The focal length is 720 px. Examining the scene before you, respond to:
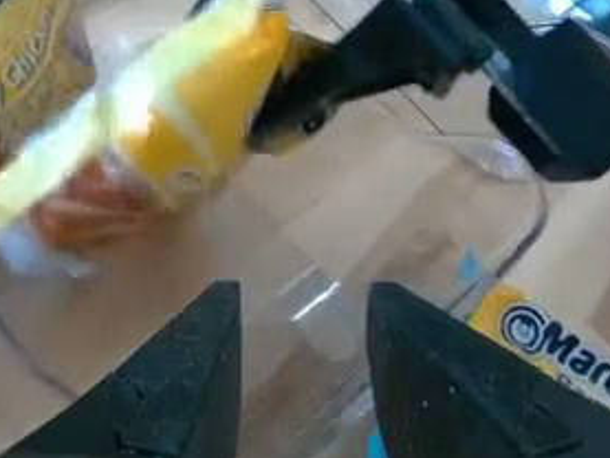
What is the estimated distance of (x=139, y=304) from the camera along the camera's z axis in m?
0.285

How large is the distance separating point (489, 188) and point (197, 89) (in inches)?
10.33

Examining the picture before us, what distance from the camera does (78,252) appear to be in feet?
0.669

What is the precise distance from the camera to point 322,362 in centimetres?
29.9

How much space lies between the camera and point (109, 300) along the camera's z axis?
0.281m

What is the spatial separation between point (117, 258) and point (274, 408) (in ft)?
0.289

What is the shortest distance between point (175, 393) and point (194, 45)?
0.122 m

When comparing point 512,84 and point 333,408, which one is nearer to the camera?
point 512,84

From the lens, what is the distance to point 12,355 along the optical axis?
10.01 inches

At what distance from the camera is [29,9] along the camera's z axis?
0.812 ft

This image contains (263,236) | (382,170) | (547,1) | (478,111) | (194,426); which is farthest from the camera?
(547,1)

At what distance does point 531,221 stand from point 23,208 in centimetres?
29.0

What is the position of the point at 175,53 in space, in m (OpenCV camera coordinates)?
(-0.033, -0.044, 0.175)

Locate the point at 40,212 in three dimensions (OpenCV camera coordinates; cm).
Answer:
(-7.2, -0.4, 18.8)

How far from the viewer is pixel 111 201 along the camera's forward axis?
19.0cm

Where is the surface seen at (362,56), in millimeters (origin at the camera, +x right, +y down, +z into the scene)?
(16, -51, 208)

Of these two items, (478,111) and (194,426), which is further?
(478,111)

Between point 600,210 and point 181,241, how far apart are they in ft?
0.826

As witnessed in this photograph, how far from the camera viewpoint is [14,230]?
19.0cm

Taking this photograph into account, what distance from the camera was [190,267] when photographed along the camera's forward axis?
304 millimetres

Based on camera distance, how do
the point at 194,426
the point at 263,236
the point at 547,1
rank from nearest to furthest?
1. the point at 194,426
2. the point at 263,236
3. the point at 547,1

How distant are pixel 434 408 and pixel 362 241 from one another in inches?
10.55

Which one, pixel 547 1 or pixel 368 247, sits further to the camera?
pixel 547 1
